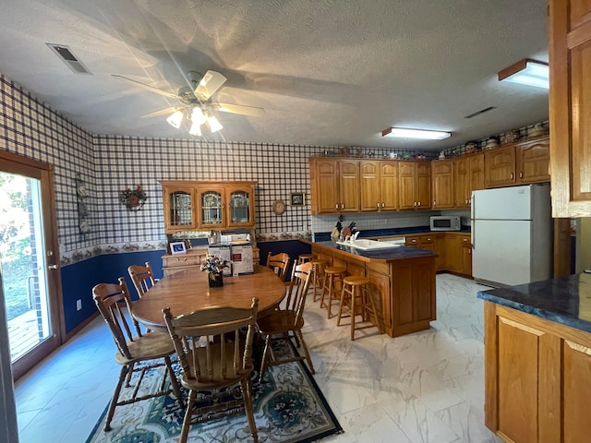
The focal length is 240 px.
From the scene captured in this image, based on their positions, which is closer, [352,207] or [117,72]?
[117,72]

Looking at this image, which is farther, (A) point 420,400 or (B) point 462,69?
(B) point 462,69

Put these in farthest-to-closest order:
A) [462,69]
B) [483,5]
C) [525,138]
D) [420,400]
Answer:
[525,138], [462,69], [420,400], [483,5]

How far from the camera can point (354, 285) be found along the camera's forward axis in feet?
8.97

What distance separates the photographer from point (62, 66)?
2.05m

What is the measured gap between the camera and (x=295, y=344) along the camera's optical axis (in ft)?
8.62

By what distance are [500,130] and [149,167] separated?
5928 mm

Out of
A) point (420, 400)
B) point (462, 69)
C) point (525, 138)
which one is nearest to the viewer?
point (420, 400)

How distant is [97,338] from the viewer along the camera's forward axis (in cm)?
290

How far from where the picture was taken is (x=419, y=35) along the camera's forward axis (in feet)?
5.83

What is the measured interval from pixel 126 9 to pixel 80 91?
1519 mm

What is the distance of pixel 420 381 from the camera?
2.00 metres

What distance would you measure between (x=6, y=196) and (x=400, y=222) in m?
6.00

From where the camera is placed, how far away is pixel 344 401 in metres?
1.83

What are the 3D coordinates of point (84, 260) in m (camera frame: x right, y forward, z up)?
(-2.89, 3.35, -0.54)

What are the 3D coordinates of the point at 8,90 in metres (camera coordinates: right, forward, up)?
(-2.61, 2.23, 1.19)

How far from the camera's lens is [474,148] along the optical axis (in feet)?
15.2

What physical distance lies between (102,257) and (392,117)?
4809 mm

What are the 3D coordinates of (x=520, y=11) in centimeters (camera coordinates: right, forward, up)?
(146, 159, 136)

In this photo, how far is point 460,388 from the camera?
1922mm

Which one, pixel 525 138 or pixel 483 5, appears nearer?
pixel 483 5

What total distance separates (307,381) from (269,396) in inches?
13.3

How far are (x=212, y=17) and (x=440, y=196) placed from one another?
514 centimetres
